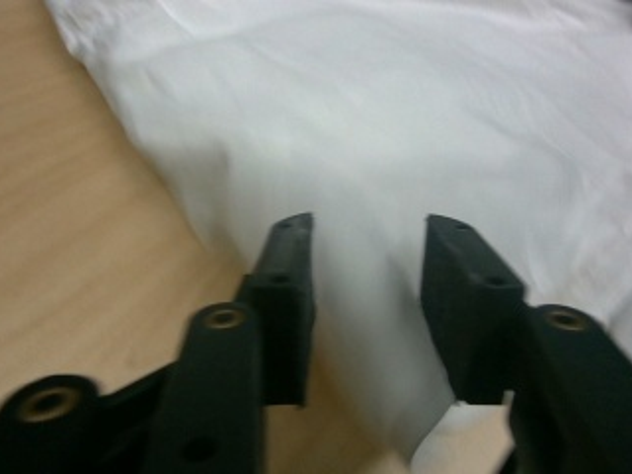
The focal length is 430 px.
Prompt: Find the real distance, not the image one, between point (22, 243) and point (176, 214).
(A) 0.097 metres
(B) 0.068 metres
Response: (B)

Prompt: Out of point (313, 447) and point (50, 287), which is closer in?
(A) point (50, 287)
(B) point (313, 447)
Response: (B)

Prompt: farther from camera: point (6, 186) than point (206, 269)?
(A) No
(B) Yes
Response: (B)

